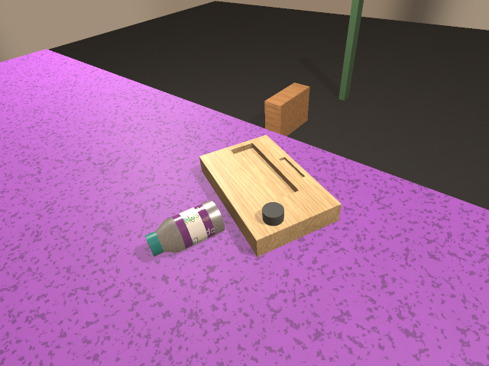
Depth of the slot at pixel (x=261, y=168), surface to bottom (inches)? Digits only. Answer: 0.4
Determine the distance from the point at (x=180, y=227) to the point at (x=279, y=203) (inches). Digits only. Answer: 5.2
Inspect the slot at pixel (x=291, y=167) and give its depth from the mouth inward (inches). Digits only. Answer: 0.2
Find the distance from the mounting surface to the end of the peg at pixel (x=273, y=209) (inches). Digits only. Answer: 0.6
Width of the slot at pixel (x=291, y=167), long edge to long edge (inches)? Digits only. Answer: 0.4
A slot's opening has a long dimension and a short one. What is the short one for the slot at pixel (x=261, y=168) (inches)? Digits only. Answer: 1.7
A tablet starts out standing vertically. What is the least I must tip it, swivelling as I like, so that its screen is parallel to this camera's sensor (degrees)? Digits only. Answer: 40
